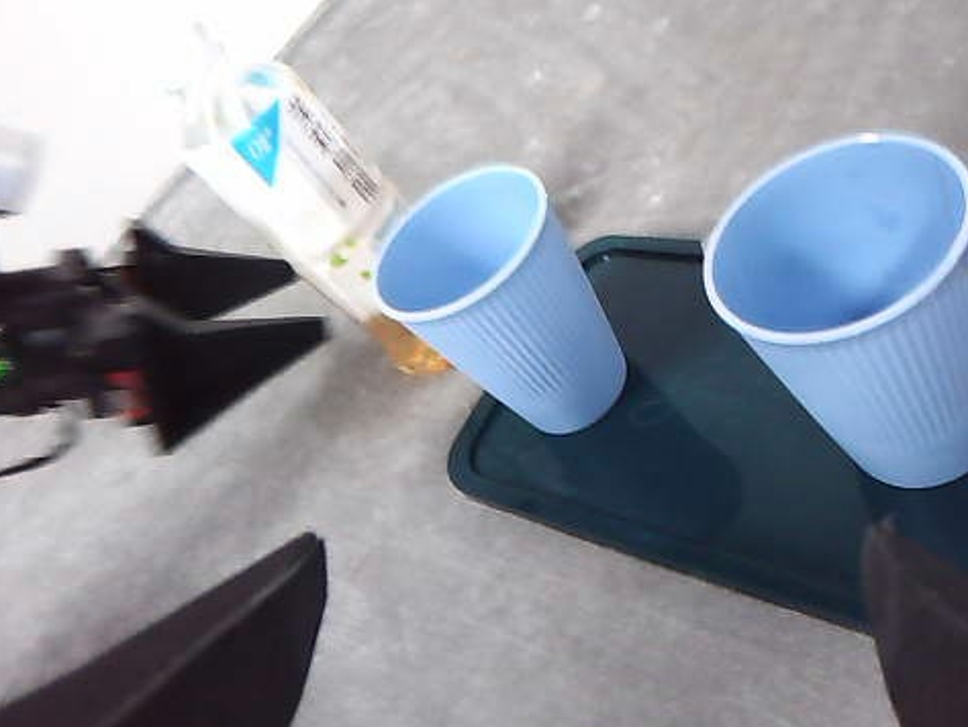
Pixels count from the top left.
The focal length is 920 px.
(1) After a 0.6 m push forward along its pointing axis, is the end effector still shy of the bottle located at (x=262, y=137)? Format: JSON
Solution: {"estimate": false}
(2) After a 0.1 m push forward along its pointing axis, is the end effector still shy of the tray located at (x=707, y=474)? Format: JSON
Solution: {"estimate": true}
(3) I'm aiming for the tray: left or right from here? Format: JSON
Solution: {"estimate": "right"}
(4) Distance and direction, both horizontal and vertical, from the gripper's aim to the bottle located at (x=262, y=137)? Report lengths in metres. Format: JSON Positive means left and down.
Solution: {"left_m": 0.148, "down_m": -0.007}
